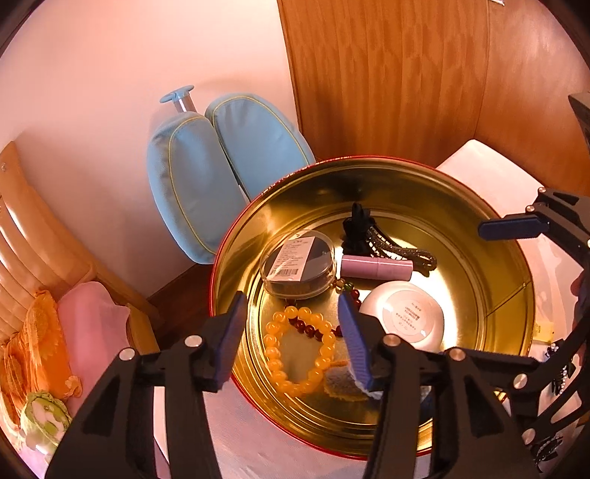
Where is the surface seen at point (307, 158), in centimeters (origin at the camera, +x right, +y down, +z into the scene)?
(3.5, -22.2, 60.6)

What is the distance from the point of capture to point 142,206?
75.1 centimetres

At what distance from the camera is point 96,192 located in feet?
1.911

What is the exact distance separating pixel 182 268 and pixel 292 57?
43.22 inches

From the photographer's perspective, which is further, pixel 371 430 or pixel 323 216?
pixel 323 216

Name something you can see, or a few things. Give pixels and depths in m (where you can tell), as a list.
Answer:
- yellow bead bracelet (273, 329)
- round gold tin (463, 205): 0.198 m
- dark red bead bracelet (309, 329)

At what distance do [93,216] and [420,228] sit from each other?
3.204ft

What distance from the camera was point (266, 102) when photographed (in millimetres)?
510

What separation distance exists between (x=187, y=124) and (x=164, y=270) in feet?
2.648

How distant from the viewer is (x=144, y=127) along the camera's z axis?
588 mm

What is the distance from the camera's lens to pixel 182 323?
0.980 meters

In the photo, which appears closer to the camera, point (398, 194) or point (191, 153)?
point (398, 194)

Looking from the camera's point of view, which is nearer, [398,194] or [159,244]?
[398,194]

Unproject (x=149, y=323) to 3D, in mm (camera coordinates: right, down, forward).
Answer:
(-663, 386, 851)

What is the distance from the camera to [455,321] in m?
0.185

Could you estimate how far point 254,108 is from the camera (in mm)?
501

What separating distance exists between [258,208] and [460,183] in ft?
0.683

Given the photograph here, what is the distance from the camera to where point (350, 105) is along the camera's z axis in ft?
2.267
